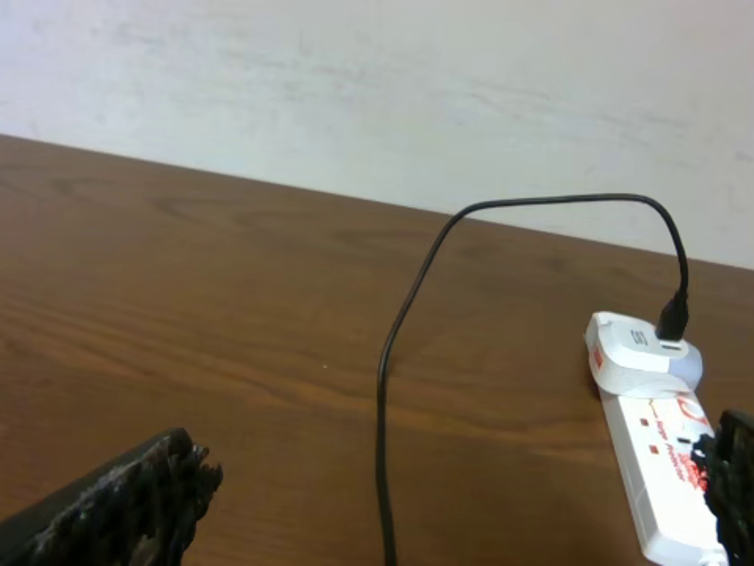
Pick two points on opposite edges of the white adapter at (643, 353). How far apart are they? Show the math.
Physical span: about 5.1 cm
Edges: (637, 396), (648, 325)
Span in pixels = sqrt((648 - 637)^2 + (396 - 325)^2) = 72 px
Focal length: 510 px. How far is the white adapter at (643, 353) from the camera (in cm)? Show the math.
Depth = focal length * physical span / span in pixels = 510 * 5.1 / 72 = 36.1 cm
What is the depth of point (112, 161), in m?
0.612
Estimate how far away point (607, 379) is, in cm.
34.1
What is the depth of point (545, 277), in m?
0.523
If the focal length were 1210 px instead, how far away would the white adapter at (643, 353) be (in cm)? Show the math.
Depth = focal length * physical span / span in pixels = 1210 * 5.1 / 72 = 85.7 cm
